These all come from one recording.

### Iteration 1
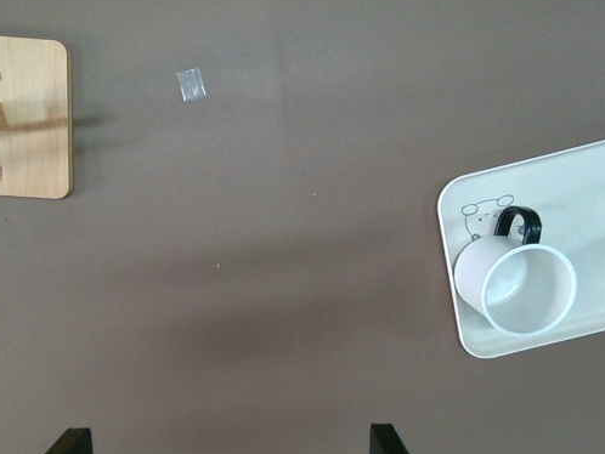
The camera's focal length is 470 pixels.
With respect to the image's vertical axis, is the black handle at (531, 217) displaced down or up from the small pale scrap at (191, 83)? down
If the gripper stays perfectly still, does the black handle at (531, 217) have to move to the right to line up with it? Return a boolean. false
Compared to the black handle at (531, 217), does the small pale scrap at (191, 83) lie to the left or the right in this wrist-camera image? left

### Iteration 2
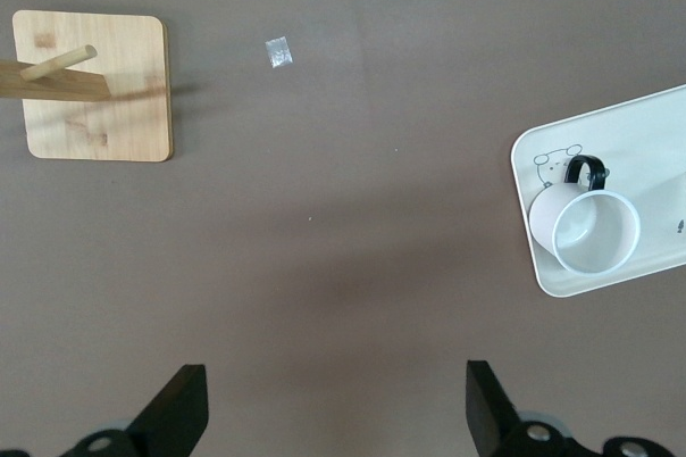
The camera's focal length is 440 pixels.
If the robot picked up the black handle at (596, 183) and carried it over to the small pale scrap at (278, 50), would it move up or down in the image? up
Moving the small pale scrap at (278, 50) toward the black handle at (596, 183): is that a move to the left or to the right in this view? right

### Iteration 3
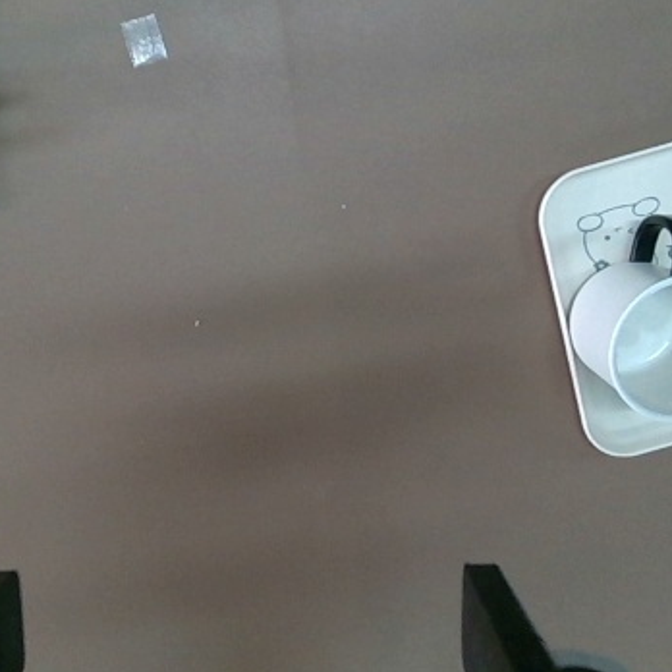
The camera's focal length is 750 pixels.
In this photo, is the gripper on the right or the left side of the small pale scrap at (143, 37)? right
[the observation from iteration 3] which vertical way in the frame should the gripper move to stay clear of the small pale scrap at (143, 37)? down
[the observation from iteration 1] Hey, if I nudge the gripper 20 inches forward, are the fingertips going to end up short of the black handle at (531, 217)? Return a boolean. false
